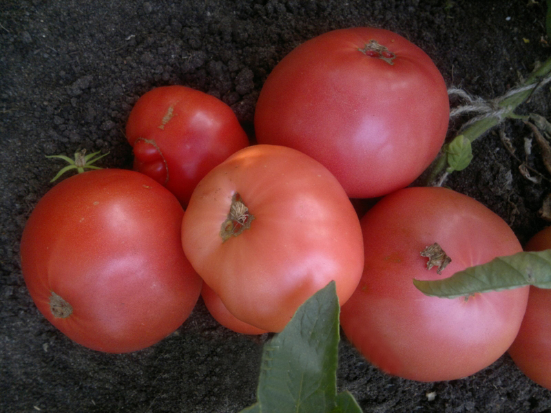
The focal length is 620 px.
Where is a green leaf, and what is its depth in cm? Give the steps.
Pixel: (459, 153)
Edge pixels: (455, 170), (463, 135)
Span in pixels = sqrt((463 - 455)^2 + (170 - 135)^2) = 36 px
Real span: about 1.9 cm
Distance = focal length * real span / span in pixels = 620 * 1.9 / 36 = 32.7 cm
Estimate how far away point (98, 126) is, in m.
0.347
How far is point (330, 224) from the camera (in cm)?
26.7
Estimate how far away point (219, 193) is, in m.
0.272
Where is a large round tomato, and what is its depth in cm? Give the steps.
Pixel: (357, 107)
Edge pixels: (264, 85), (445, 129)
Span in pixels = sqrt((445 - 264)^2 + (129 - 85)^2) = 186 px
Real span: about 9.0 cm
Distance = focal length * real span / span in pixels = 620 * 9.0 / 186 = 30.0 cm
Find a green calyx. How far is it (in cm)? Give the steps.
Pixel: (78, 162)
Edge pixels: (49, 181), (108, 153)
Span in pixels = sqrt((108 - 49)^2 + (181 - 153)^2) = 65 px
Real span: about 3.3 cm
Distance = focal length * real span / span in pixels = 620 * 3.3 / 65 = 31.5 cm
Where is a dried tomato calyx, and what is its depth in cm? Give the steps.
Pixel: (236, 219)
Edge pixels: (226, 240), (240, 195)
Span in pixels = sqrt((240 - 226)^2 + (240 - 195)^2) = 47 px
Real span: about 2.0 cm
Distance = focal length * real span / span in pixels = 620 * 2.0 / 47 = 26.4 cm
